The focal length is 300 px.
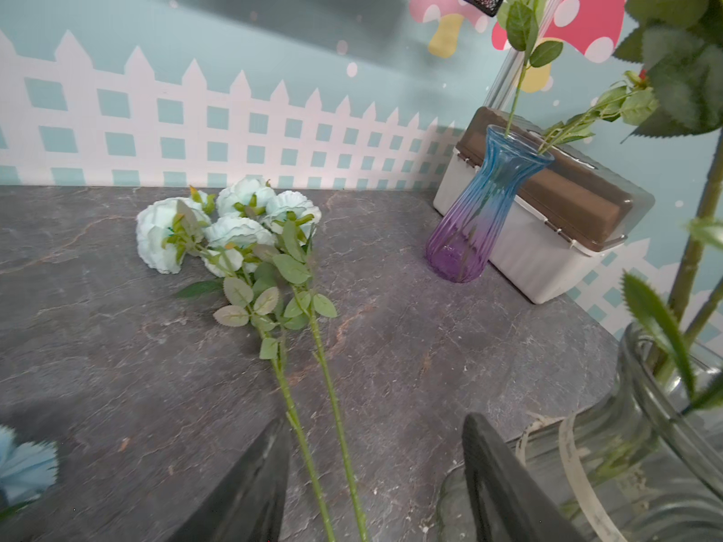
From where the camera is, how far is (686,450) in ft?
0.361

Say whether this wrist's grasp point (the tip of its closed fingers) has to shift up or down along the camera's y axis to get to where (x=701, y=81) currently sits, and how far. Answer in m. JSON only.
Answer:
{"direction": "up", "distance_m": 0.132}

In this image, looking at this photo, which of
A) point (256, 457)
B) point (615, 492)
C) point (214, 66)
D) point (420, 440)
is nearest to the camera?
point (256, 457)

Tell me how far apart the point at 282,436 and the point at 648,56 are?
0.228m

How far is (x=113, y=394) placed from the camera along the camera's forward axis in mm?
253

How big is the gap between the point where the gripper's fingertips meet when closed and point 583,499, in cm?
13.9

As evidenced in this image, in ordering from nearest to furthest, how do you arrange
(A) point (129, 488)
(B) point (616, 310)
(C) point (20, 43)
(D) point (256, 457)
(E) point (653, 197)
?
(D) point (256, 457), (A) point (129, 488), (C) point (20, 43), (E) point (653, 197), (B) point (616, 310)

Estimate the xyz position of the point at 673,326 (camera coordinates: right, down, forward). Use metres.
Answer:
(0.108, 0.018, 0.100)

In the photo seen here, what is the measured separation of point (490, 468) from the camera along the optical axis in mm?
73

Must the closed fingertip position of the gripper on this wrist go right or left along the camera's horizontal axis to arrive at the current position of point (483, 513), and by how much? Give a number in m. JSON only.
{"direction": "right", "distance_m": 0.028}

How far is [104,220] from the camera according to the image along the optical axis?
1.225 feet

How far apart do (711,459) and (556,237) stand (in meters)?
0.446

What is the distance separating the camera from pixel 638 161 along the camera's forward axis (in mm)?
525

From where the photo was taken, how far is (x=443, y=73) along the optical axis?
2.038 feet

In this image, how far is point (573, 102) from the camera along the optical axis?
1.968ft

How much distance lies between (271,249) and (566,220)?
0.463 m

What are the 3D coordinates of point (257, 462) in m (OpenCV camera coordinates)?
(-0.025, 0.043, 0.076)

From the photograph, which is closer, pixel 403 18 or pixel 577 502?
pixel 577 502

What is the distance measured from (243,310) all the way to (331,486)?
16.0 cm

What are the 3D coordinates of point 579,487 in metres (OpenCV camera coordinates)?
(0.114, 0.106, 0.156)

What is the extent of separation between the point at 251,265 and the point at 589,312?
678 millimetres

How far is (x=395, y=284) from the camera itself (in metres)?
0.463

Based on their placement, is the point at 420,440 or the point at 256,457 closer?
the point at 256,457

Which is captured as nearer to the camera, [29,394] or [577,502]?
[577,502]

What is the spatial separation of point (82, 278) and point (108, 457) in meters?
0.176

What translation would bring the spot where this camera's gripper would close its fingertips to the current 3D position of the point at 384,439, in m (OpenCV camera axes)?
(0.018, 0.103, 0.197)

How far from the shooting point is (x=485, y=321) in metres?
0.467
